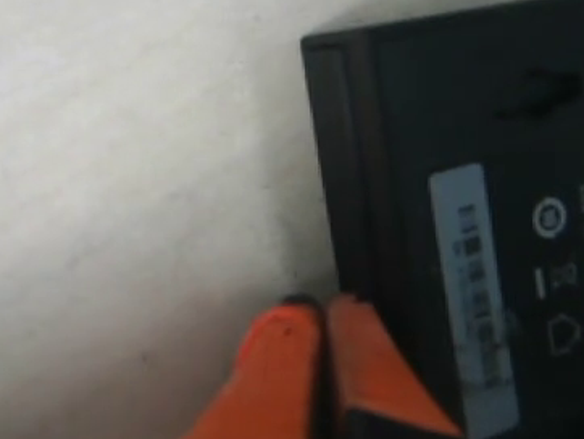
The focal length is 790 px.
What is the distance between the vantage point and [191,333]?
0.12 m

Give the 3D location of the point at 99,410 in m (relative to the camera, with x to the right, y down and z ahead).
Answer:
(-0.028, 0.027, 0.119)

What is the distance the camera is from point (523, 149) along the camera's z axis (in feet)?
0.36

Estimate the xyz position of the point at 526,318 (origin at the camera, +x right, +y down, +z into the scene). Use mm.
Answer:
(33, 14, 114)

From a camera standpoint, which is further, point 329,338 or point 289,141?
point 289,141

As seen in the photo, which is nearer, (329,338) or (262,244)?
(329,338)

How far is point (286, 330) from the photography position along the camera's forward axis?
104 mm

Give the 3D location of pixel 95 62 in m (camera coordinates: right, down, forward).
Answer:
(-0.028, -0.022, 0.111)

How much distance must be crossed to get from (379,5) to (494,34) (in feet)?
0.09

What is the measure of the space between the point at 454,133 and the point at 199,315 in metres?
0.05

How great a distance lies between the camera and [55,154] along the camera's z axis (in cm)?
11.1

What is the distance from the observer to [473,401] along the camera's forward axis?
4.43 inches

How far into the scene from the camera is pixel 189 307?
0.401 ft

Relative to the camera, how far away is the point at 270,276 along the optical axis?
0.417 feet

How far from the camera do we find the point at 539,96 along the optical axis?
110 millimetres

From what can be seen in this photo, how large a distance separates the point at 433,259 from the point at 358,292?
1.6cm

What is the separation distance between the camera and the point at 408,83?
0.10 m

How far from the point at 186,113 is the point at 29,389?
0.144 ft

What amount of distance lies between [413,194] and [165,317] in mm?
42

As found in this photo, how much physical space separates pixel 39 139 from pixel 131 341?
0.106 feet
